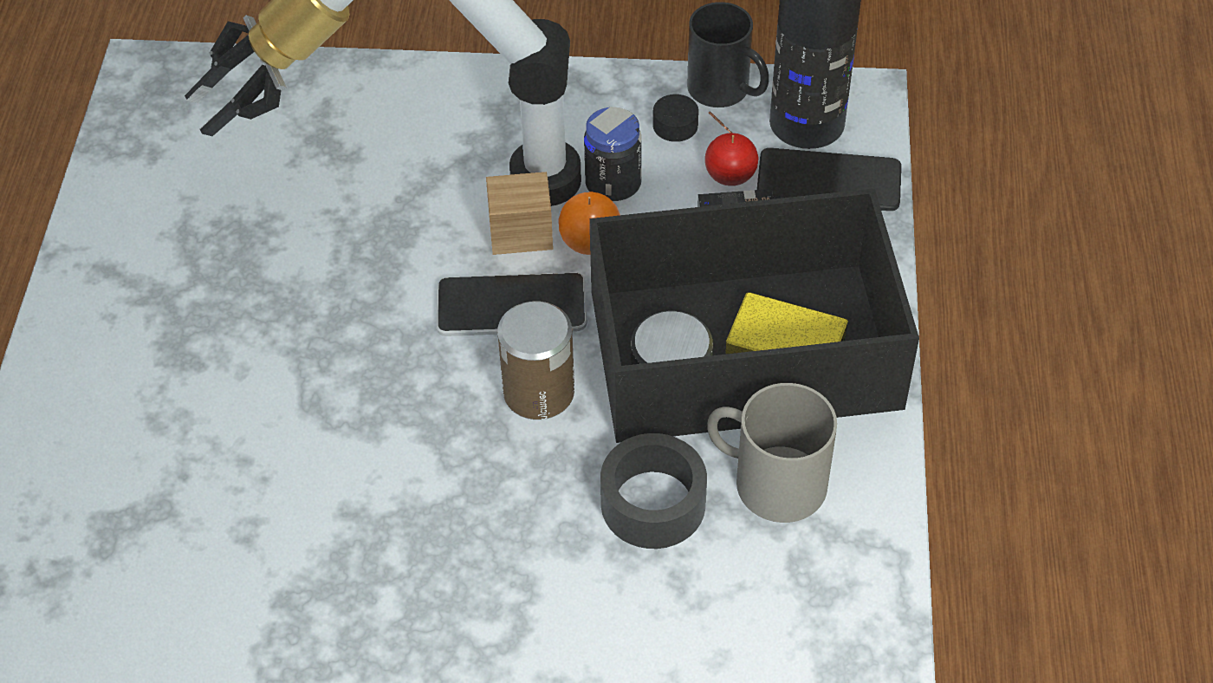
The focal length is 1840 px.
The photo places the jar at x=612, y=153 at a depth of 7 feet.
The distance from the camera to the cylinder at x=675, y=118 is 7 feet.
Of the pair the spot at pixel x=1131, y=458 and the phone at x=829, y=174, the one farther out is the spot at pixel x=1131, y=458.
In camera coordinates, the spot at pixel x=603, y=144 has a depth of 7 feet.
The photo places the spot at pixel x=518, y=614 at a depth of 6 feet.
Comparing the spot at pixel x=208, y=36 and the spot at pixel x=199, y=296, the more distant object is the spot at pixel x=208, y=36.
